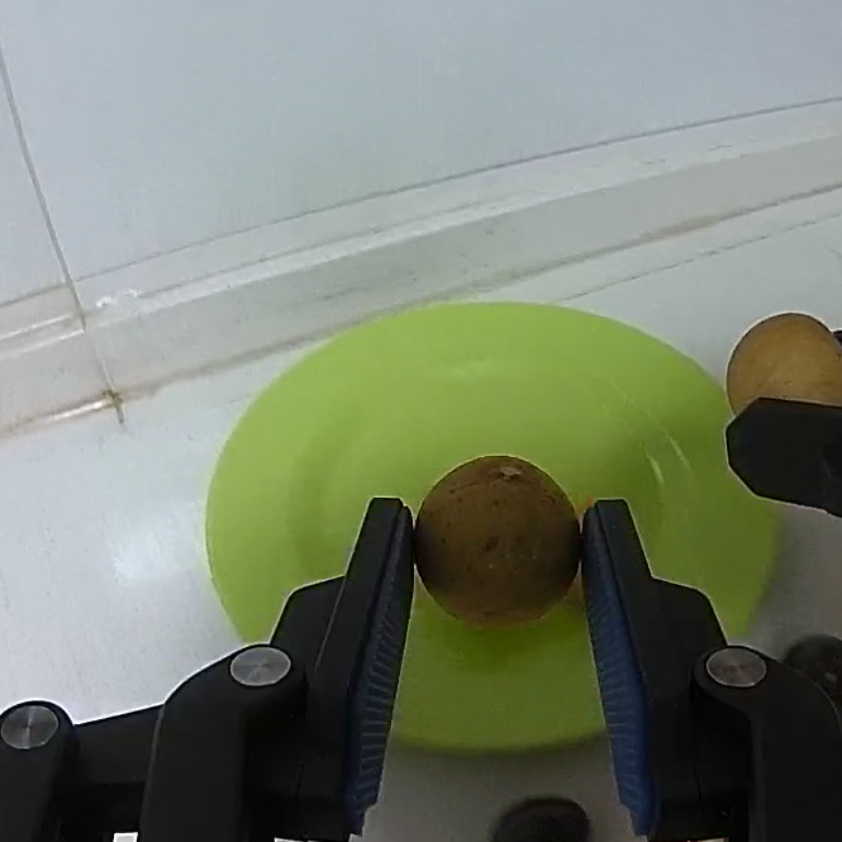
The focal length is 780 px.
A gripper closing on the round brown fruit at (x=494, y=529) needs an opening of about 0.9 in.
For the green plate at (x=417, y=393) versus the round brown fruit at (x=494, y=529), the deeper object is the green plate.
